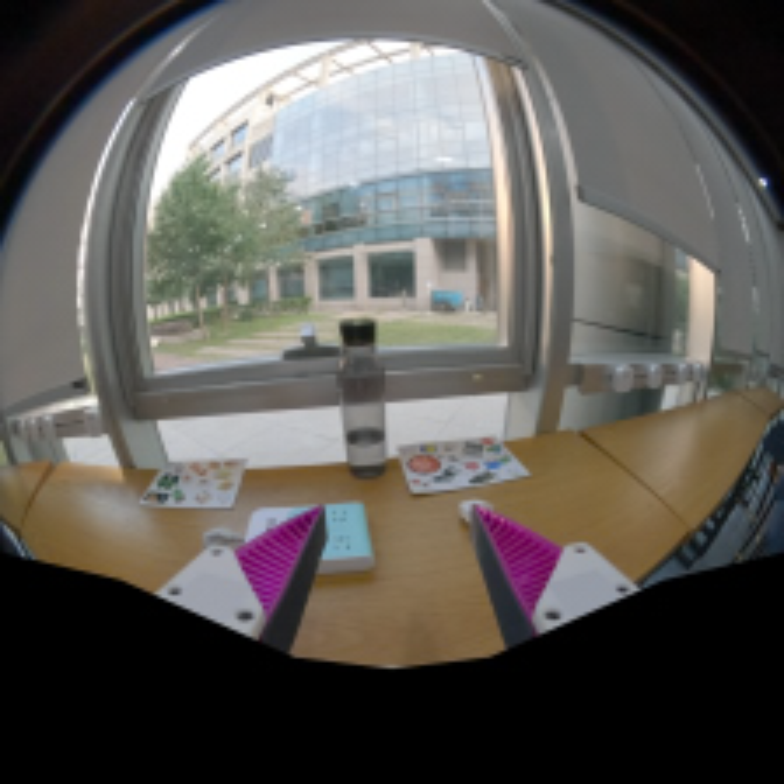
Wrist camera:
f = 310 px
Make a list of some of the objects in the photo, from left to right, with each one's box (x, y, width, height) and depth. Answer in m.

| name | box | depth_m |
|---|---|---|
| sticker sheet | [140, 458, 105, 50] | 0.470 |
| small white object | [158, 546, 108, 94] | 0.069 |
| white and blue power strip | [245, 500, 129, 74] | 0.325 |
| clear water bottle | [340, 318, 45, 162] | 0.443 |
| sticker sheet | [399, 438, 129, 56] | 0.521 |
| small white object | [532, 542, 105, 92] | 0.068 |
| small white object | [609, 364, 25, 28] | 0.638 |

